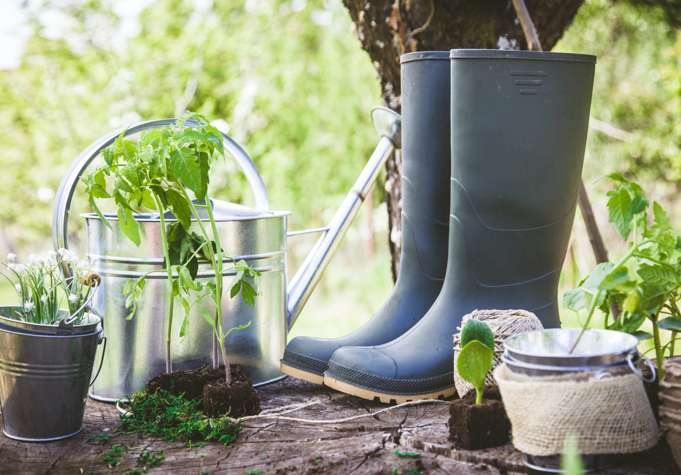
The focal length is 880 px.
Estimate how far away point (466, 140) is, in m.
0.993
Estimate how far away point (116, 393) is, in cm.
102.2
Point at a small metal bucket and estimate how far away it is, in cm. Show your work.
Location: (577, 362)
Edges: (546, 472), (580, 329)
Span in pixels = √((580 - 546)² + (472 - 329)²) = 147 px
Physical span ≈ 12.8 cm
Depth = focal length × physical span / span in pixels = 880 × 12.8 / 147 = 76.6 cm
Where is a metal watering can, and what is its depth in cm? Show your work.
Location: (237, 243)
Edges: (104, 319), (398, 148)
Span in pixels = √((398 - 104)² + (319 - 148)²) = 340 px
Physical span ≈ 40.1 cm
Depth = focal length × physical span / span in pixels = 880 × 40.1 / 340 = 103.8 cm
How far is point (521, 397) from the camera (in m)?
0.752
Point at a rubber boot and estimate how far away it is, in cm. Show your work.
Location: (493, 213)
Edges: (403, 401), (561, 55)
Span in pixels = √((561 - 403)² + (401 - 55)²) = 380 px
Physical span ≈ 42.8 cm
Depth = focal length × physical span / span in pixels = 880 × 42.8 / 380 = 99.1 cm
